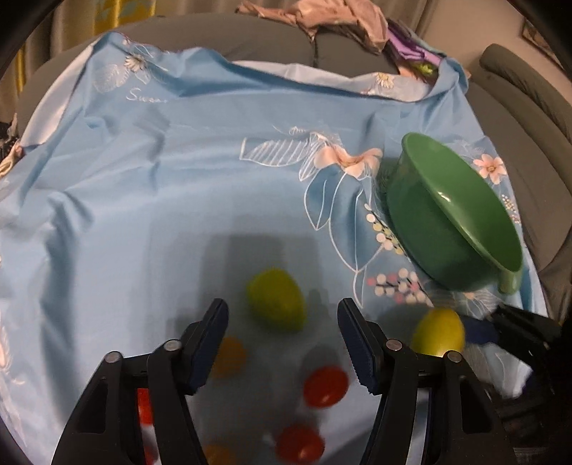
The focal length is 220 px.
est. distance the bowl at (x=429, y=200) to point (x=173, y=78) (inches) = 17.2
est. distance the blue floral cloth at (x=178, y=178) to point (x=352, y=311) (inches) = 7.1
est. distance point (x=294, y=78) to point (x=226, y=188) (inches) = 14.2
